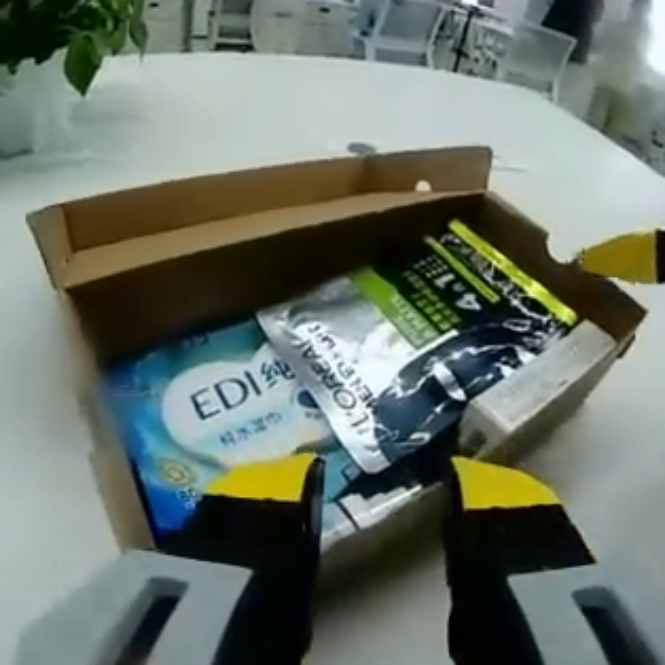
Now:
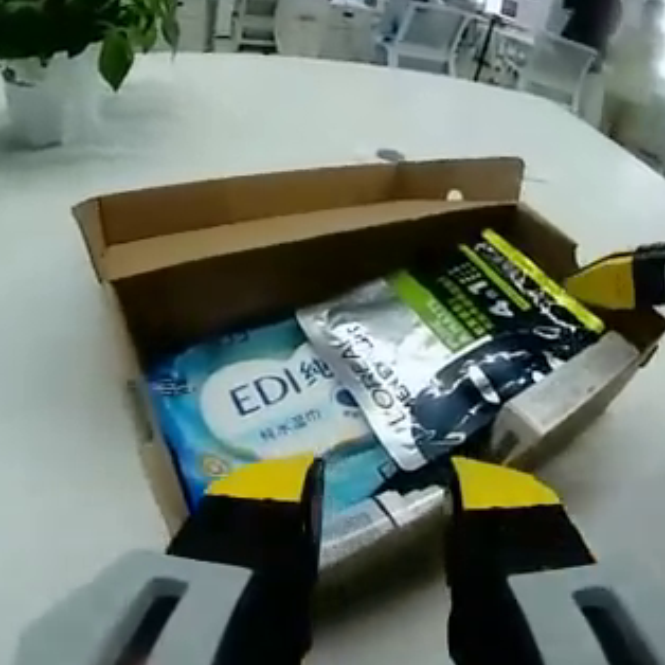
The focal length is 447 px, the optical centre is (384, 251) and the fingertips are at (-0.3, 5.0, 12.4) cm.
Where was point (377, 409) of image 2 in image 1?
[338, 410]
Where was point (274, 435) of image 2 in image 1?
[234, 439]
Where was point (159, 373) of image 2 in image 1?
[120, 380]
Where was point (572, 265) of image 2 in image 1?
[544, 255]
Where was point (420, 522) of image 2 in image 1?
[382, 525]
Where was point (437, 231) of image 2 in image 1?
[403, 224]
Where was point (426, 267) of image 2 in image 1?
[391, 262]
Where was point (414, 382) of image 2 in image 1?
[376, 381]
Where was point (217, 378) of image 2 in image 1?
[178, 382]
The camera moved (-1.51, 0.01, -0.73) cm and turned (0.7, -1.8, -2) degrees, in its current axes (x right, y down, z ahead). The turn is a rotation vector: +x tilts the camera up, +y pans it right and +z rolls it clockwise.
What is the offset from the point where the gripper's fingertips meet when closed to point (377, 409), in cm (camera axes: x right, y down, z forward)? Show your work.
Match in image 1: (338, 410)
Lens distortion: small
With the camera's turn undone = (338, 410) rotated by (-0.7, 1.8, 2) degrees = (346, 414)
Disparity in x = 346 − 377 = -31 px
Pixels from centre = 346 − 384 = -38 px
Depth = (focal length × move right − pixels from centre × move ahead) ÷ disparity = (447 × (-1.51) − (-38) × (-0.73)) ÷ (-31) = (-674.97 − 27.74) ÷ (-31) = -702.71 ÷ (-31) = 22.7 cm
Right of the camera ≈ -0.4 cm
Down from the camera ≈ 8.4 cm
From the fingertips = (right, down, depth) − fingertips = (-0.4, 8.4, 22.7) − (-0.3, 5.0, 12.4) = (-0.1, 3.4, 10.3) cm
Is that point where the fingertips would close? no
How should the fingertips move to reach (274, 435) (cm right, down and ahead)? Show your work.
Match in image 1: (234, 439)
Lens distortion: too large to triangulate
Estimated depth ≈ 20.2 cm
Right of the camera ≈ -5.4 cm
Down from the camera ≈ 9.0 cm
From the fingertips = (right, down, depth) − fingertips = (-5.4, 9.0, 20.2) − (-0.3, 5.0, 12.4) = (-5.1, 4.0, 7.8) cm
Is that point where the fingertips would close? no
